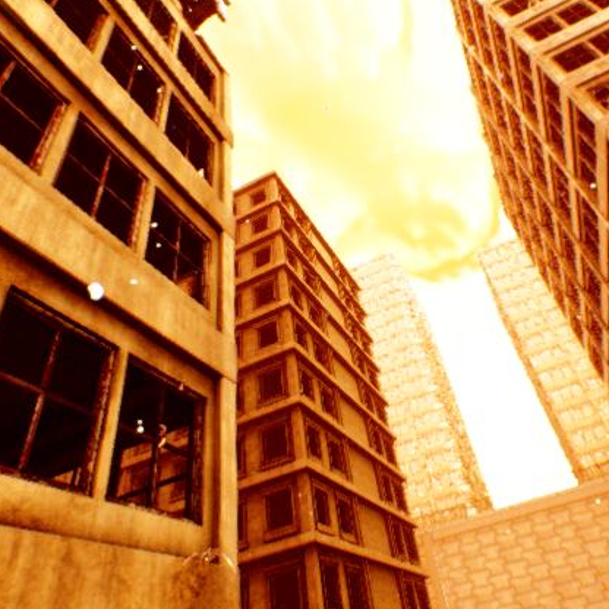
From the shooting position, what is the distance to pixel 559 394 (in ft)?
203

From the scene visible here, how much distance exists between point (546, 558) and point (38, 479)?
55.8 metres

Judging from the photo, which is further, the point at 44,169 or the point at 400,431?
the point at 400,431

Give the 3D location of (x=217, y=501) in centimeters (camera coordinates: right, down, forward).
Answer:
(-98, 228, 567)

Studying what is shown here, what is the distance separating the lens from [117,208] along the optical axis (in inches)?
327

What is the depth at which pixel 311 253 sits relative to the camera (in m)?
34.8

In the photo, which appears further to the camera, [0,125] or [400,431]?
[400,431]

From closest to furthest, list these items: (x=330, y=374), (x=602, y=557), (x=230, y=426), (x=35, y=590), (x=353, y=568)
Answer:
(x=35, y=590) < (x=230, y=426) < (x=353, y=568) < (x=330, y=374) < (x=602, y=557)

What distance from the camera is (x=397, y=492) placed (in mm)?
32408

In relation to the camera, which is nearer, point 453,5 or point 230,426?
point 230,426

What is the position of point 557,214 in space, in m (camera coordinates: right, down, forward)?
(14.86, -5.31, 26.07)

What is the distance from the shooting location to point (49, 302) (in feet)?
15.3

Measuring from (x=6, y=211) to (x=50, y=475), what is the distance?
462cm

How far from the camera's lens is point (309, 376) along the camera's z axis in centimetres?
2539

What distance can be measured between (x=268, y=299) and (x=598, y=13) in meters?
22.5

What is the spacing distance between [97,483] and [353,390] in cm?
2808

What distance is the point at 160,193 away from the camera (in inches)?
290

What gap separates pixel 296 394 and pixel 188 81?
16066 millimetres

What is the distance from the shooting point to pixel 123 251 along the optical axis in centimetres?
596

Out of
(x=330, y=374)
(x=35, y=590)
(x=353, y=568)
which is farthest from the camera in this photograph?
(x=330, y=374)

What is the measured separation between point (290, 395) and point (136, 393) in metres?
16.3

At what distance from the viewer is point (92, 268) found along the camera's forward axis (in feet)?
17.0

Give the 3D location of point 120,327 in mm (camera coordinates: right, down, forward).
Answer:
(-2007, 237, 5408)
